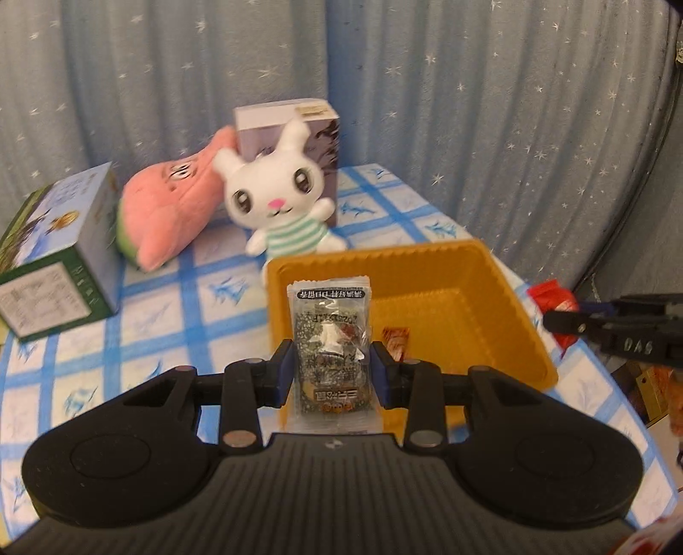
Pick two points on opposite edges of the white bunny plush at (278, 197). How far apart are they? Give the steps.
True span ≈ 12.2 cm
Endpoints: (229, 214), (323, 182)
Span in the image = √((323 - 229)² + (214 - 182)²) = 99 px
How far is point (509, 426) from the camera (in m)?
0.058
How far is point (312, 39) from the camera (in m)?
0.465
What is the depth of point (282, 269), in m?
0.344
